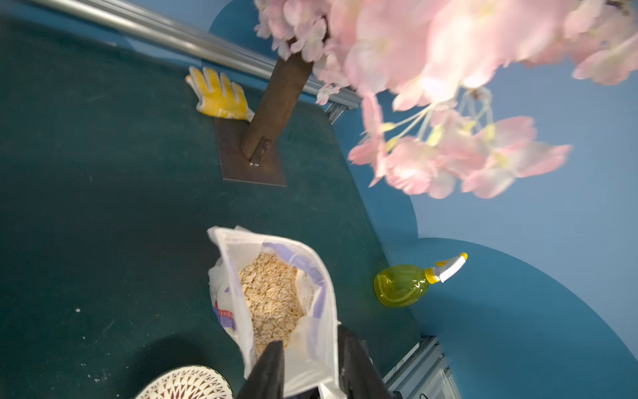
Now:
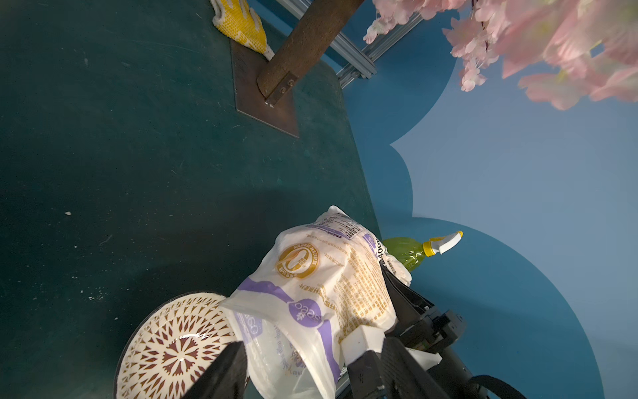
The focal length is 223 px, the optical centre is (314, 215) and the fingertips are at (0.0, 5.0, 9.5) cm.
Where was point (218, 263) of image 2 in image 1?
[209, 328]
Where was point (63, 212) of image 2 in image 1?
[74, 310]
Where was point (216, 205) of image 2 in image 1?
[205, 272]
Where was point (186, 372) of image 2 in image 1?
out of view
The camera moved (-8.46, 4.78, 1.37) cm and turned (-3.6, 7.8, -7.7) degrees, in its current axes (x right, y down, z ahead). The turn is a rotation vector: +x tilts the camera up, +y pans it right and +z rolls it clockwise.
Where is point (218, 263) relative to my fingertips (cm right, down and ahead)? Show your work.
Same point in image 1: (209, 328)
Lens distortion: small
Corrected for the turn = (209, 328) rotated by (3.6, -7.8, 7.7) degrees = (158, 302)
Parallax in x = 158 - 218 = -60 px
Pixels from centre = 158 - 314 = -156 px
Depth = (focal length · move right - pixels from centre · move ahead) / parallax = (223 · (-8.46) - (-156) · 1.37) / (-60) = (-1886.58 - (-213.72)) / (-60) = -1672.86 / (-60) = 27.9 cm
Right of the camera ≈ -12.0 cm
Down from the camera ≈ 5.6 cm
Offset = (right, down, depth) - fingertips = (-12.0, 5.6, 27.9) - (0.0, 5.0, 9.5) = (-12.0, 0.6, 18.4) cm
If I closed now, would that point be between the fingertips? no
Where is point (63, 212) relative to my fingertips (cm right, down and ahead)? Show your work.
Same point in image 1: (74, 310)
Lens distortion: small
Corrected for the turn = (74, 310) rotated by (3.6, -7.8, 7.7) degrees = (-9, 270)
Parallax in x = -9 - 63 = -72 px
Pixels from centre = -9 - 314 = -323 px
Depth = (focal length · move right - pixels from centre · move ahead) / parallax = (223 · (-8.46) - (-323) · 1.37) / (-72) = (-1886.58 - (-442.51)) / (-72) = -1444.07 / (-72) = 20.1 cm
Right of the camera ≈ -22.7 cm
Down from the camera ≈ -0.4 cm
Offset = (right, down, depth) - fingertips = (-22.7, -0.4, 20.1) - (0.0, 5.0, 9.5) = (-22.7, -5.4, 10.6) cm
If I closed now, would that point be between the fingertips? no
